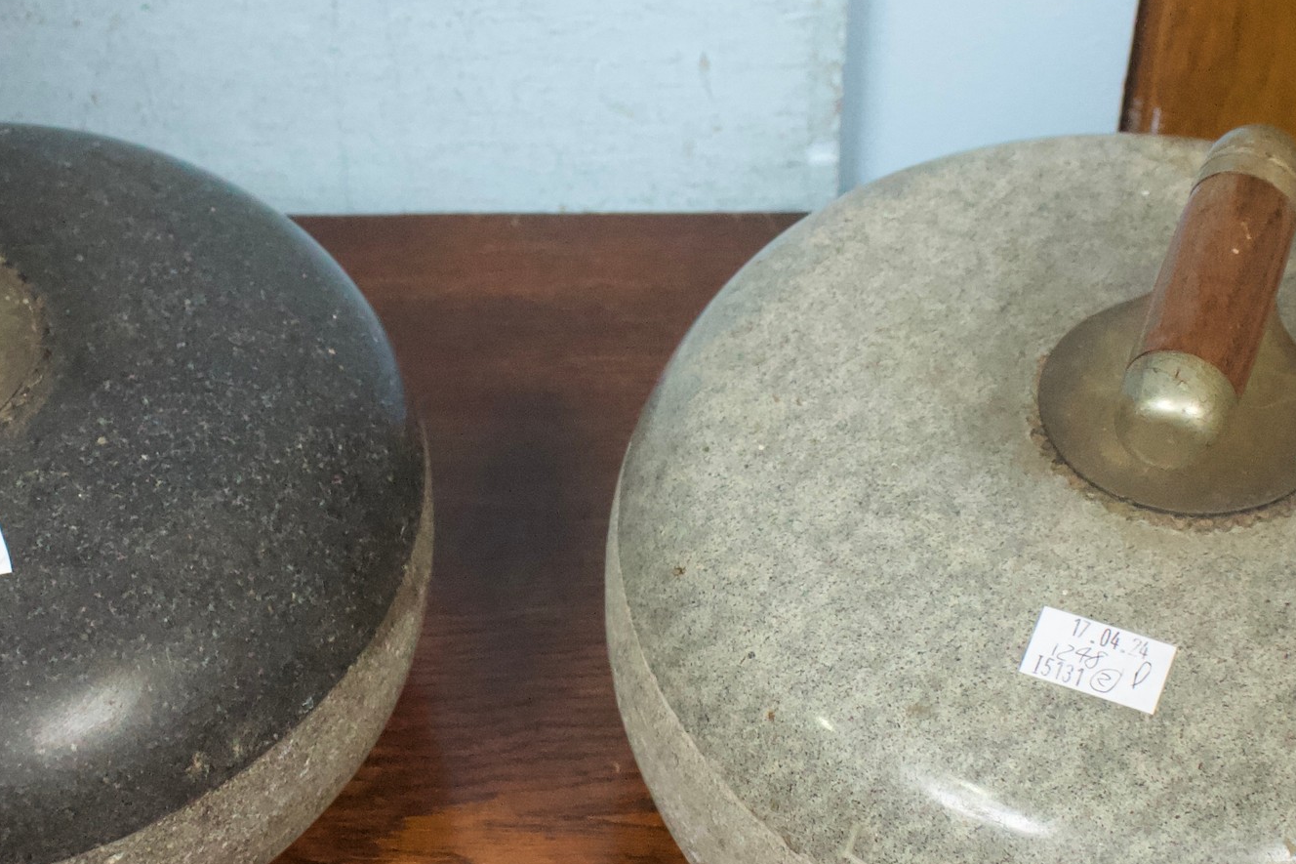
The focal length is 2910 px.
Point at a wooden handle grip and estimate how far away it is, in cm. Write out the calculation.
Pixel: (1229, 254)
Endpoints: (1194, 356), (1271, 127)
Apparent span = sqrt((1271 - 1194)^2 + (356 - 127)^2) = 242 px
Physical span: about 6.1 cm
Distance = focal length * physical span / apparent span = 2910 * 6.1 / 242 = 73.4 cm
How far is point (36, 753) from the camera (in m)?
0.735
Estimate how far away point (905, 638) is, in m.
0.724
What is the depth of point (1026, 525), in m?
0.738
